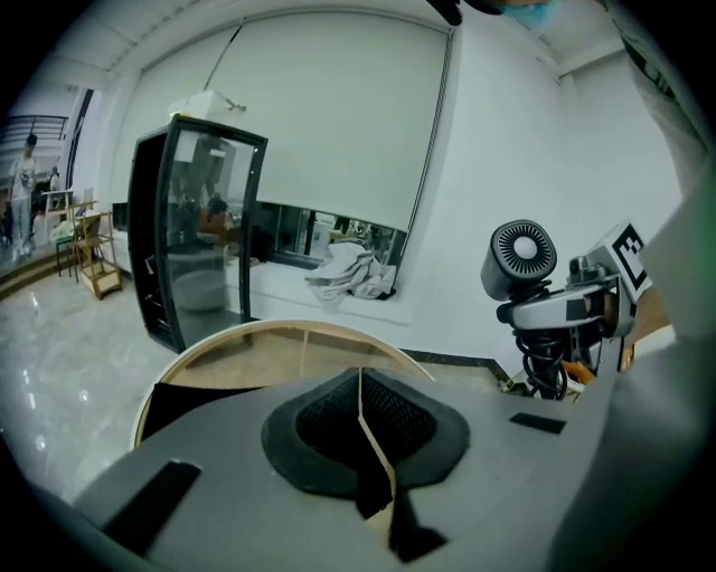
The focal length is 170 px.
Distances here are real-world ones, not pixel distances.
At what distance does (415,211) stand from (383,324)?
0.707 meters

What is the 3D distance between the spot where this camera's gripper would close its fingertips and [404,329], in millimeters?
944

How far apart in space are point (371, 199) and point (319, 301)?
0.654 metres

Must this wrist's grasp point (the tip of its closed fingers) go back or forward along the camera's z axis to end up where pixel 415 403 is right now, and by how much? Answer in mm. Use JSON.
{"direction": "back", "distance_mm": 50}

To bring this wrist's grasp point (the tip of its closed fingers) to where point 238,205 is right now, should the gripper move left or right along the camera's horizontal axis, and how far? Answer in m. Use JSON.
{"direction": "left", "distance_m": 0.507}

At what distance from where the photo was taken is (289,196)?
902 millimetres

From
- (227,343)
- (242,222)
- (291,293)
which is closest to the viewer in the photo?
(227,343)

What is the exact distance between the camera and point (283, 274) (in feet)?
3.218

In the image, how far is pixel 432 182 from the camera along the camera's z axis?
31.49 inches

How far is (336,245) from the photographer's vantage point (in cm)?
94.0

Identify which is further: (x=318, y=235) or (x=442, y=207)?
(x=318, y=235)

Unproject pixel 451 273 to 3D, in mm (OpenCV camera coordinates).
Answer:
(509, -71, 878)

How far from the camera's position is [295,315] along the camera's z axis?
93.0 centimetres

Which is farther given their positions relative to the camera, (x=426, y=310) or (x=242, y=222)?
(x=426, y=310)

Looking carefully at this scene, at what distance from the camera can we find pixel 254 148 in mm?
505

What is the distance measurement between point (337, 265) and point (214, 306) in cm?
67.2

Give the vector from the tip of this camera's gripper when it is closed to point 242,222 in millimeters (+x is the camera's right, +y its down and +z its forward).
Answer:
(-506, -321, 497)

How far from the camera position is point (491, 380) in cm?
99.9

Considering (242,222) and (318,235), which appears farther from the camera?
(318,235)

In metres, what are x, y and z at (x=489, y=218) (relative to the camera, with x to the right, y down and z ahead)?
(0.727, -0.381, 0.781)

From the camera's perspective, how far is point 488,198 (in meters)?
0.743

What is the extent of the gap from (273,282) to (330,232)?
1.638 ft

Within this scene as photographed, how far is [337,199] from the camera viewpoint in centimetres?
92.1

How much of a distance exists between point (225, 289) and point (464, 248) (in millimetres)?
1285

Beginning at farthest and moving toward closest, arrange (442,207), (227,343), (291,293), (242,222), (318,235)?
1. (318,235)
2. (291,293)
3. (442,207)
4. (242,222)
5. (227,343)

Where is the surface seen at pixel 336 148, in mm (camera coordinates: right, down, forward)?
(-138, -796, 811)

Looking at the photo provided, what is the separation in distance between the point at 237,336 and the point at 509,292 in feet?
1.782
